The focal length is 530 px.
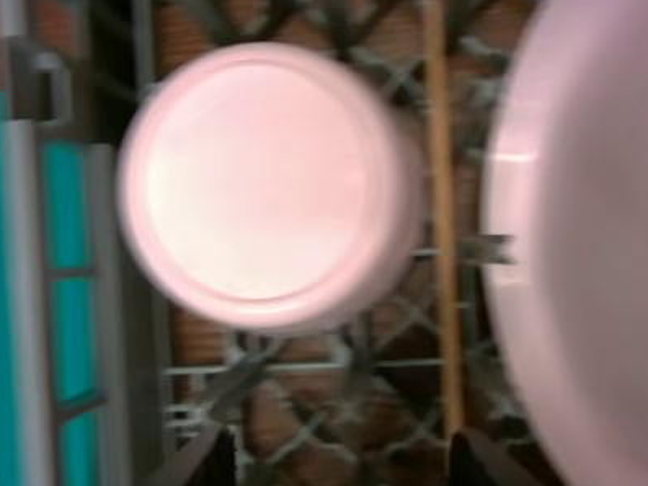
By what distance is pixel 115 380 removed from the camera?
223mm

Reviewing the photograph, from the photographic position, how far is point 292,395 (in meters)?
0.264

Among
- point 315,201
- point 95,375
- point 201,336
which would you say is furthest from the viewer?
point 201,336

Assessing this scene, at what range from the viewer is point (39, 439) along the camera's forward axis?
0.601 ft

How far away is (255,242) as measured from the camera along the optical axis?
0.181 metres

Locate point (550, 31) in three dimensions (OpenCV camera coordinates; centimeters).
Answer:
(7.7, -7.2, 17.9)

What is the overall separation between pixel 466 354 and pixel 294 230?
11.6 centimetres

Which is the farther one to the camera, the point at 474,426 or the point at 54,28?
the point at 54,28

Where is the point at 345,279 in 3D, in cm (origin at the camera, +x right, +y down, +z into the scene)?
(0.7, 1.3, 18.0)

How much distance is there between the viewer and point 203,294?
0.602 ft

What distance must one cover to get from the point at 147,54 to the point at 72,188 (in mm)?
82

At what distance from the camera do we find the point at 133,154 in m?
0.188

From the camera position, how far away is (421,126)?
0.258 meters

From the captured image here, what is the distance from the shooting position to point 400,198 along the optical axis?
0.594ft

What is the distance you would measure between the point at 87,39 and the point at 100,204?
2.72 inches

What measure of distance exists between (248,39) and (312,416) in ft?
0.616

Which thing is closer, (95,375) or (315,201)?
(315,201)

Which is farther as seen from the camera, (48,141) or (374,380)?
(374,380)

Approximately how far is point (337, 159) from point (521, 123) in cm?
6.4

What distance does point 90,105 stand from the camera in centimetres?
22.4

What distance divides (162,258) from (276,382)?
0.105 metres

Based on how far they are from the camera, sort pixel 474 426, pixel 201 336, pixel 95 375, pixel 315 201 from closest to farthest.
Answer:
pixel 315 201 < pixel 95 375 < pixel 474 426 < pixel 201 336

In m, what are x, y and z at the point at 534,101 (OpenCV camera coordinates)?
(0.071, -0.048, 0.178)
